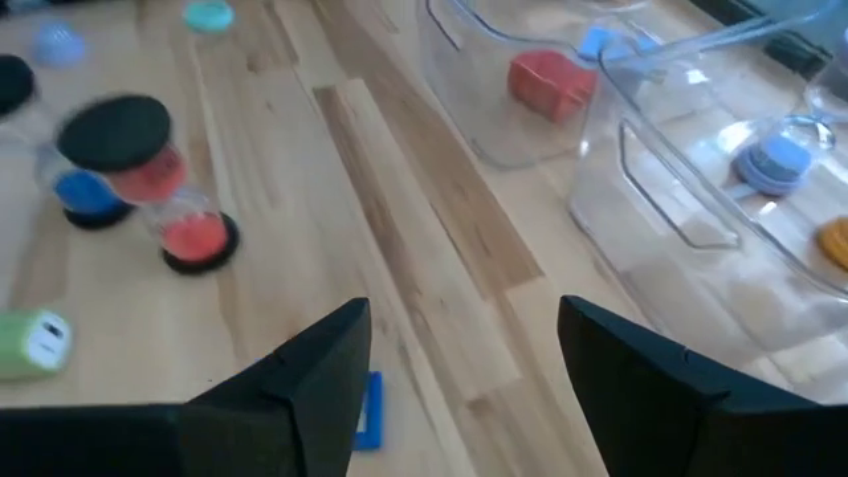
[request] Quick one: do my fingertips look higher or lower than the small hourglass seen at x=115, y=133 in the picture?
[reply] Lower.
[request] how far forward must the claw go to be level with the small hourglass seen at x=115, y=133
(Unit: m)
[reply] 0.098 m.
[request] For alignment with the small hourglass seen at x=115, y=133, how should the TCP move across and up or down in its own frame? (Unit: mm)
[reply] Left: 152 mm / up: 33 mm.
